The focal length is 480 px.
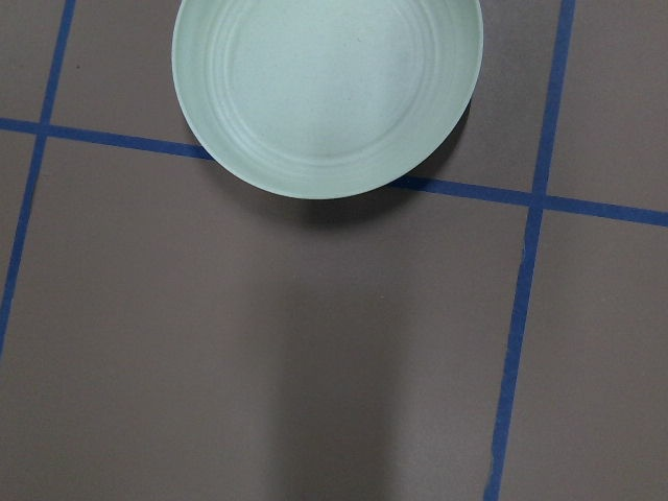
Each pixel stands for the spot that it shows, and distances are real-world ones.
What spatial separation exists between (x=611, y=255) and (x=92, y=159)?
0.415 m

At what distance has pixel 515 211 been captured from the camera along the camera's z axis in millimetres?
353

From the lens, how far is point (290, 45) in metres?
0.381

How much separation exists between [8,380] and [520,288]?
42.2cm

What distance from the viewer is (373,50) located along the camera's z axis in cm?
37.2

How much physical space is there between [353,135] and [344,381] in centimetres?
18.7

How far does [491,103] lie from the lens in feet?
1.184

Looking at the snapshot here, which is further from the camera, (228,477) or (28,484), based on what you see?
(28,484)

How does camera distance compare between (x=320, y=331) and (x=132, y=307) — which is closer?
(x=320, y=331)

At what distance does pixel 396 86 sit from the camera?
36.7 centimetres

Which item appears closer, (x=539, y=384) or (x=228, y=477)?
(x=539, y=384)

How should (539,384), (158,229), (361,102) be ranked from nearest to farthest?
(539,384) < (361,102) < (158,229)

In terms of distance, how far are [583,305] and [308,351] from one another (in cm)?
20.3

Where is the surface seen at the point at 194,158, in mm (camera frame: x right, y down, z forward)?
(-114, -74, 394)

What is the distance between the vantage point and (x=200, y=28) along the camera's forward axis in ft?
1.241

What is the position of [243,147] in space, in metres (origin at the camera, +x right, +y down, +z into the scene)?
(-0.069, -0.077, 0.369)

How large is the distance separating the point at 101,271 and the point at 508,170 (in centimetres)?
33.3

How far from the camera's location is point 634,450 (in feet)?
1.087

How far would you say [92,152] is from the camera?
408 mm

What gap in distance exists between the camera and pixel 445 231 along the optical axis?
36.0 centimetres

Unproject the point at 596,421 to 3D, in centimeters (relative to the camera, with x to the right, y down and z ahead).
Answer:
(18.4, 12.1, 33.6)

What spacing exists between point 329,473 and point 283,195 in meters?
0.210

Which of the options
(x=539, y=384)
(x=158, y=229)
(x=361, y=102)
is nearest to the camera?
(x=539, y=384)
